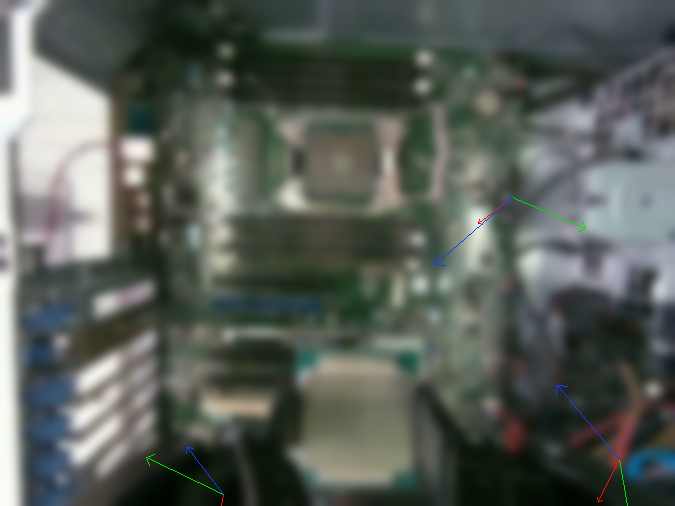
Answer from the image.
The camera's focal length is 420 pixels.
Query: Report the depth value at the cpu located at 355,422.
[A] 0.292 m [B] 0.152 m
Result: B
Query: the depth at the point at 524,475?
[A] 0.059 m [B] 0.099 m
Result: B
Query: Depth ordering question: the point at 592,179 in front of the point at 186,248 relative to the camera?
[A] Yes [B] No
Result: A
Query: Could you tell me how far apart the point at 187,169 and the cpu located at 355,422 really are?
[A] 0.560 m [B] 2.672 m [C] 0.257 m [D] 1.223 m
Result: C
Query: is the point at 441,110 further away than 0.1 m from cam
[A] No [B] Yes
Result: B
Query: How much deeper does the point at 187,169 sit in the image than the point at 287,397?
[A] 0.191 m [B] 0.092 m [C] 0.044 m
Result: A
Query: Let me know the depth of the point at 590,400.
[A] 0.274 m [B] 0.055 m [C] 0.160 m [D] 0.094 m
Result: A
